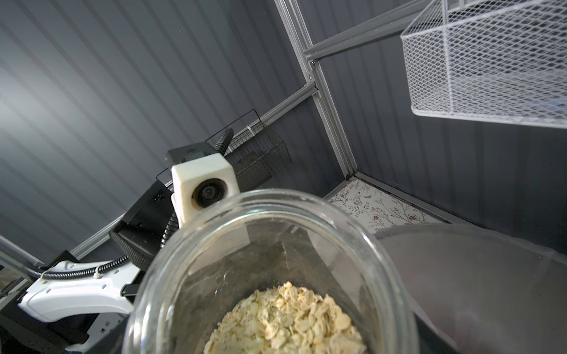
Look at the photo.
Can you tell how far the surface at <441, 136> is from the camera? About 42.6 cm from the camera.
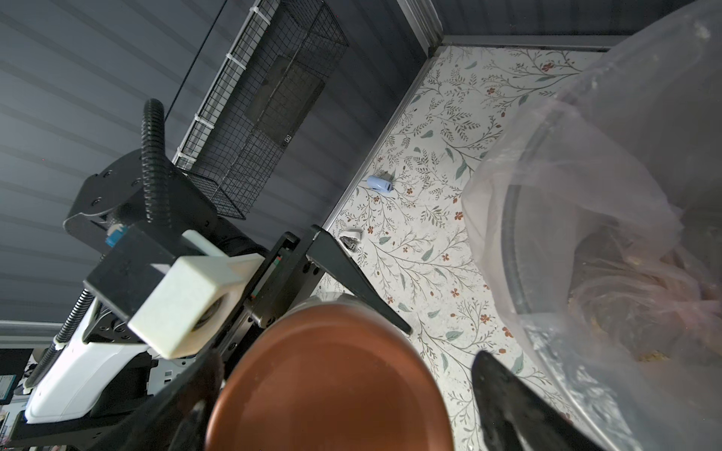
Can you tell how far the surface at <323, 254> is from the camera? About 16.7 cm from the camera.
